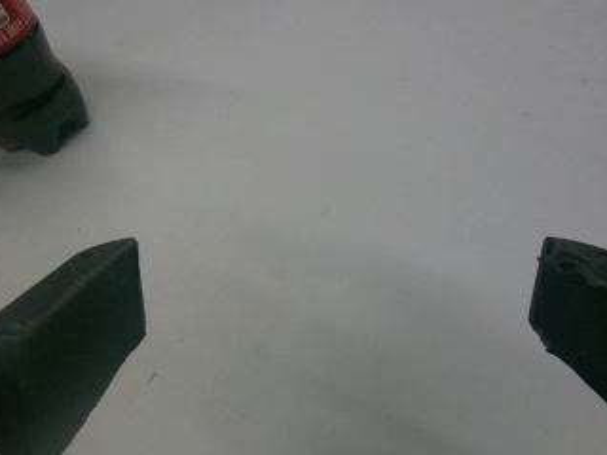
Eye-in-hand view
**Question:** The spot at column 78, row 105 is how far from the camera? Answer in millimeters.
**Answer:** About 252 millimeters from the camera.

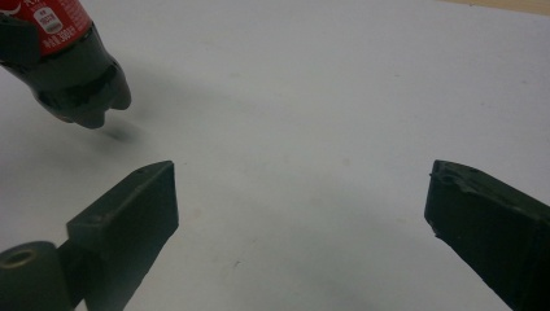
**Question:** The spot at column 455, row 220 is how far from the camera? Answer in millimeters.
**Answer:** About 79 millimeters from the camera.

